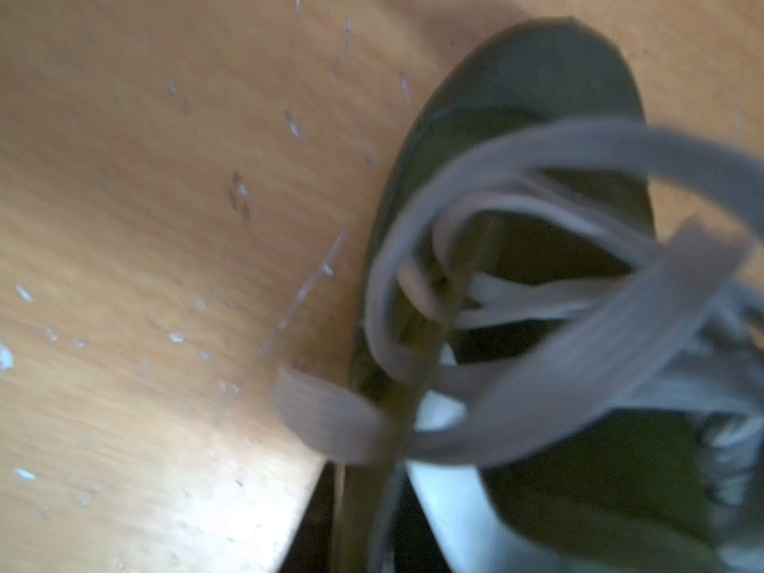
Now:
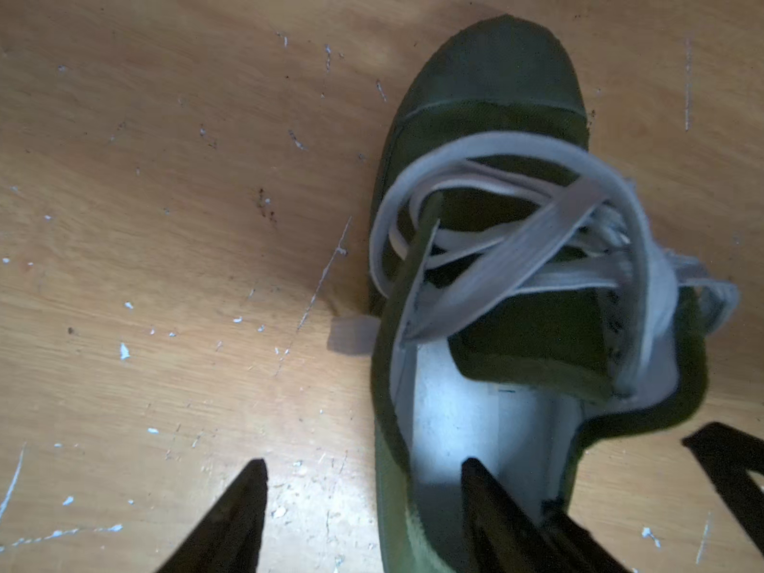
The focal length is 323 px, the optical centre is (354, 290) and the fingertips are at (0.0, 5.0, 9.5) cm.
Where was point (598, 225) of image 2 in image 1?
[717, 304]
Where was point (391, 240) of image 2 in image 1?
[401, 275]
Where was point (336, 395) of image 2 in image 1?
[293, 456]
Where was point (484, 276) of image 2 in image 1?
[562, 370]
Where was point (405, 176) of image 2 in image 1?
[434, 185]
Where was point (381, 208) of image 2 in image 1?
[394, 226]
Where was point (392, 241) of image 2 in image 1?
[401, 277]
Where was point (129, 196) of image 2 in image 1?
[55, 149]
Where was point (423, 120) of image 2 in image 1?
[456, 126]
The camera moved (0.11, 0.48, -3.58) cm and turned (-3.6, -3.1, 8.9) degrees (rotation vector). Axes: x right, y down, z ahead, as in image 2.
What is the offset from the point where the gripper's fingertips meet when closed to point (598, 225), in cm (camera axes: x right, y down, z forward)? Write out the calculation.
Same point in image 1: (717, 304)
Lens distortion: small
Without the rotation = (717, 304) rotated by (3.6, 3.1, -8.9) degrees = (757, 222)
Parallax in x = 757 − 598 = 159 px
Pixels from centre = 757 − 354 = 403 px
Depth = (focal length × move right − pixels from centre × move ahead) ÷ parallax = (323 × 0.11 − 403 × (-3.58)) ÷ 159 = (35.53 − (-1442.74)) ÷ 159 = 1478.27 ÷ 159 = 9.3 cm
Right of the camera = (x − centre x) × depth ÷ focal length = (598 − 354) × 9.3 ÷ 323 = 7.0 cm
Down from the camera = (y − centre y) × depth ÷ focal length = (225 − 290) × 9.3 ÷ 323 = -1.9 cm
From the fingertips = (right, down, depth) − fingertips = (7.0, -1.9, 9.3) − (0.0, 5.0, 9.5) = (7.0, -6.9, -0.2) cm
Is that point where the fingertips would close? no
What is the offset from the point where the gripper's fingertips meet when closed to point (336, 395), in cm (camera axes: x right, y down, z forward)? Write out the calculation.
Same point in image 1: (293, 456)
Lens distortion: small
Without the rotation = (293, 456) rotated by (3.6, 3.1, -8.9) degrees = (336, 436)
Parallax in y = 436 − 395 = 41 px
Pixels from centre = 436 − 290 = 146 px
Depth = (focal length × move down − pixels from centre × move ahead) ÷ parallax = (323 × 0.48 − 146 × (-3.58)) ÷ 41 = (155.04 − (-522.68)) ÷ 41 = 677.72 ÷ 41 = 16.5 cm
Right of the camera ≈ -0.9 cm
Down from the camera ≈ 5.1 cm
From the fingertips = (right, down, depth) − fingertips = (-0.9, 5.1, 16.5) − (0.0, 5.0, 9.5) = (-0.9, 0.1, 7.0) cm
Is that point where the fingertips would close? no
